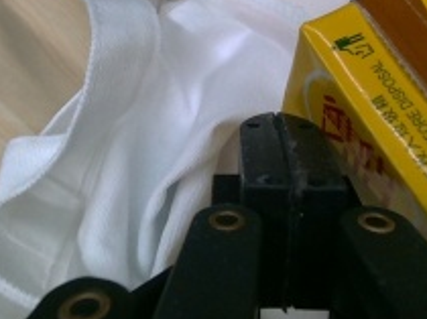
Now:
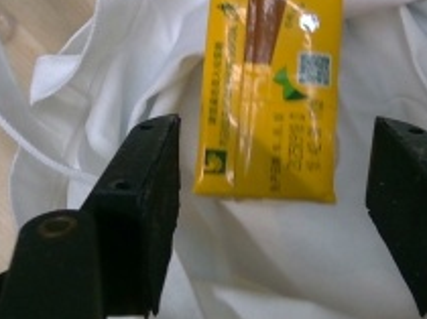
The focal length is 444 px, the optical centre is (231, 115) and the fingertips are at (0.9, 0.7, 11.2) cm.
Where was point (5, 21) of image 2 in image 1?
out of view
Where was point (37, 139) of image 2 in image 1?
[3, 260]
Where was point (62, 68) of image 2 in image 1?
[41, 152]
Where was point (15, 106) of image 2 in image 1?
out of view
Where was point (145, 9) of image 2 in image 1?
[156, 66]
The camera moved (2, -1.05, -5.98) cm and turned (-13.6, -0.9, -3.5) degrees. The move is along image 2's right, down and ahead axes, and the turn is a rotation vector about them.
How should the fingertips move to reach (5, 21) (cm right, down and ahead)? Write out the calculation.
In image 1: out of view, so can't triangulate
Estimated depth ~ 24.5 cm
Right of the camera = (x - centre x) * depth / focal length = (5 - 231) * 24.5 / 444 = -12.5 cm
Down from the camera = (y - centre y) * depth / focal length = (21 - 115) * 24.5 / 444 = -5.2 cm
From the fingertips = (right, down, depth) - fingertips = (-12.5, -5.2, 24.5) - (0.9, 0.7, 11.2) = (-13.4, -5.9, 13.3) cm
Between the fingers? no
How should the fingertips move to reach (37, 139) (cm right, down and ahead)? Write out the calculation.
In image 1: (3, 260)
Lens distortion: small
With the camera's turn undone = (3, 260) rotated by (13.6, 0.9, 3.5) degrees = (16, 136)
Shift in x = 16 - 37 = -21 px
Pixels from centre = 16 - 231 = -215 px
Depth = (focal length * move right - pixels from centre * move ahead) / shift = (444 * 2 - (-215) * (-5.98)) / (-21) = (888 - 1285.7) / (-21) = -397.7 / (-21) = 18.9 cm
Right of the camera = (x - centre x) * depth / focal length = (37 - 231) * 18.9 / 444 = -8.3 cm
Down from the camera = (y - centre y) * depth / focal length = (139 - 115) * 18.9 / 444 = 1.0 cm
From the fingertips = (right, down, depth) - fingertips = (-8.3, 1.0, 18.9) - (0.9, 0.7, 11.2) = (-9.2, 0.3, 7.7) cm
Between the fingers? no
